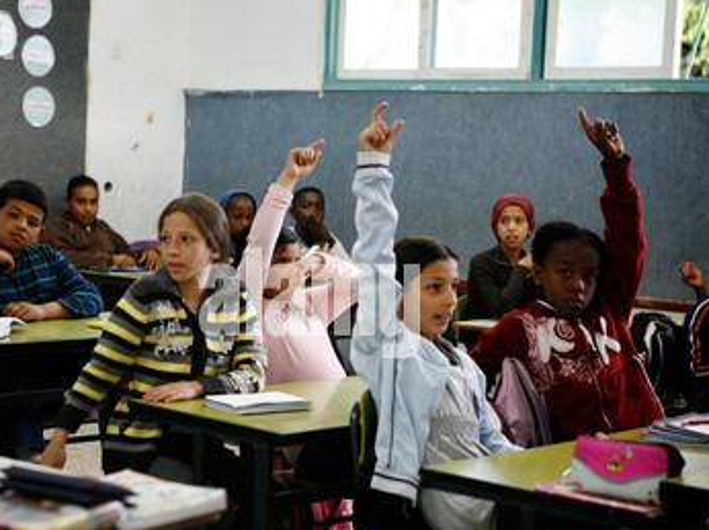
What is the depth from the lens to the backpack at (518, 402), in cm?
266.2
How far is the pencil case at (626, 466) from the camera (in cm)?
194.2
